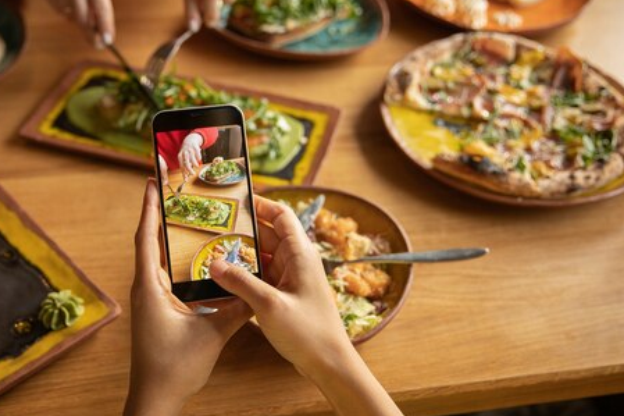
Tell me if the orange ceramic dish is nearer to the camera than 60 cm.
No.
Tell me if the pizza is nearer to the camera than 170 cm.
Yes.
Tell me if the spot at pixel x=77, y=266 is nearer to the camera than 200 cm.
Yes.
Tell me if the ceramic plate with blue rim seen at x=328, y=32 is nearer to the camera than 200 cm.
Yes.
